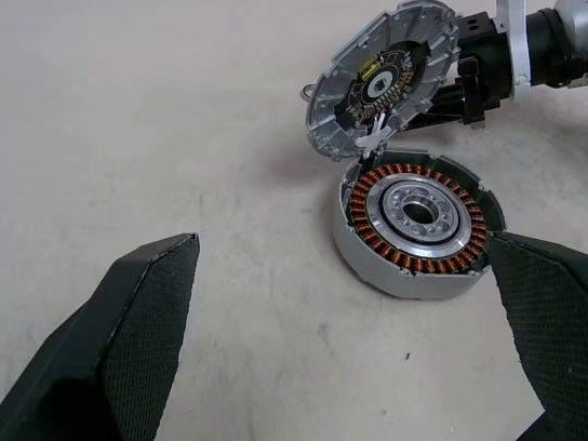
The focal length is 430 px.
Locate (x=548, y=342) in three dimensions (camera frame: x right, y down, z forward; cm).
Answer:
(4.7, 2.3, 7.9)

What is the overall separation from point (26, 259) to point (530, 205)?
29.7 centimetres

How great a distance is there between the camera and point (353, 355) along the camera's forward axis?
20.4 centimetres

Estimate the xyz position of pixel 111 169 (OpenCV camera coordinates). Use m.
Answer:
(-0.110, -0.031, 0.257)

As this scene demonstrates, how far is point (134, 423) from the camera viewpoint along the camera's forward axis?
0.067m

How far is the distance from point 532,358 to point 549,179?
251mm

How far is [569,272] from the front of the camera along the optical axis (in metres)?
0.073

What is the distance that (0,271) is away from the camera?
0.688 feet

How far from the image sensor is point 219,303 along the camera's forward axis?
0.213 metres

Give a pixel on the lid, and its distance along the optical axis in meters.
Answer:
(383, 83), 0.199 meters

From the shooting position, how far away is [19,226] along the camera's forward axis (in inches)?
8.91

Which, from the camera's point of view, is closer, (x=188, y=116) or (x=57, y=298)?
(x=57, y=298)

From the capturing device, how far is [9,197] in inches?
9.31

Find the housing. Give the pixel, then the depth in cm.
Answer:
(418, 218), 23.4 cm

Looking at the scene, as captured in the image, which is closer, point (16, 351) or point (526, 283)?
point (526, 283)

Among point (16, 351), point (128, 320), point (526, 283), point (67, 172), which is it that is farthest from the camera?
point (67, 172)

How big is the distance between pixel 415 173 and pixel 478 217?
0.140 ft

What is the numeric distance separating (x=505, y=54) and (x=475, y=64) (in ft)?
0.059

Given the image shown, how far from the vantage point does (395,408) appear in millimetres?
190
